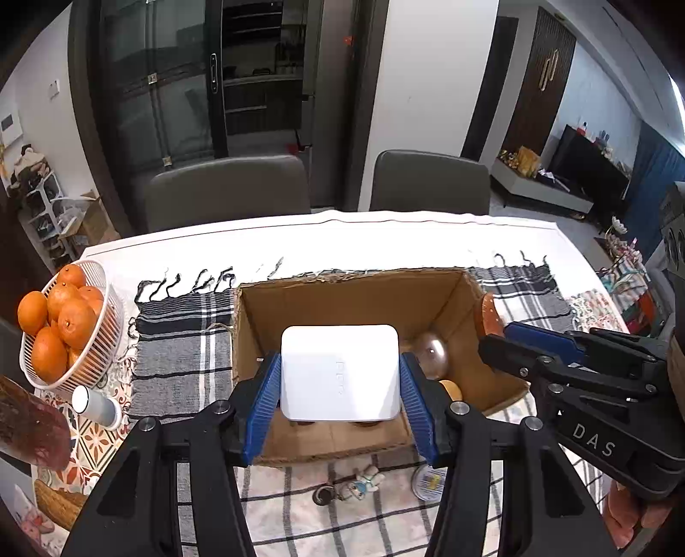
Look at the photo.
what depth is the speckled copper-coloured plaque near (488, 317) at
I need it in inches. 5.6 in
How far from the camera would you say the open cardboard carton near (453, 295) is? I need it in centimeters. 28.2 cm
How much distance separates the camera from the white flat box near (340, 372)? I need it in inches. 4.5 in
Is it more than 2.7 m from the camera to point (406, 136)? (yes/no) no
